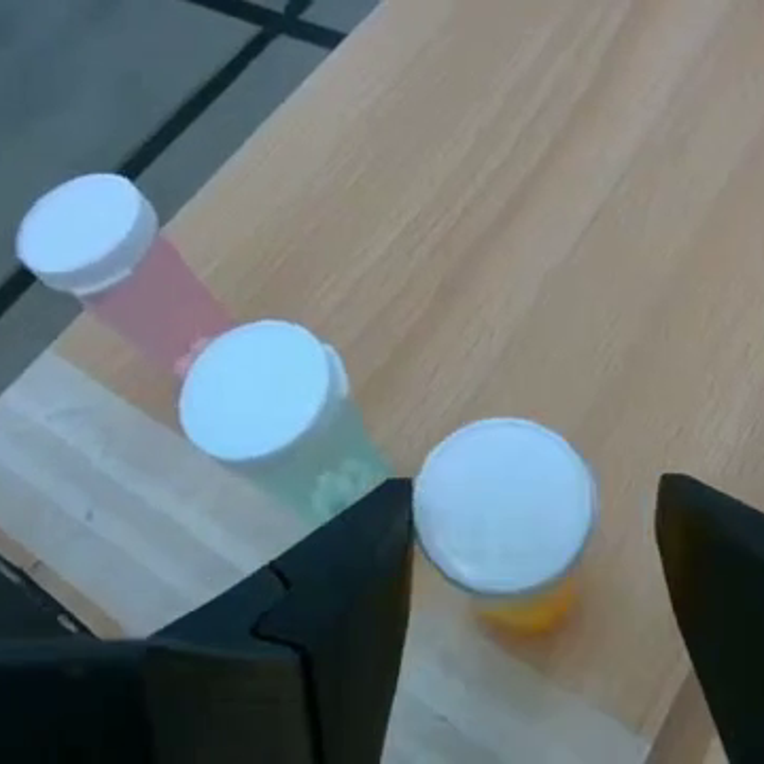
To make the pink bottle near [94, 247]'s bounding box enclose the white cap near [476, 506] as well, do you extend it on the left or right side? right
Moving a pointer rightward across the image, is the pink bottle near [94, 247] reached after the white cap near [476, 506]? no
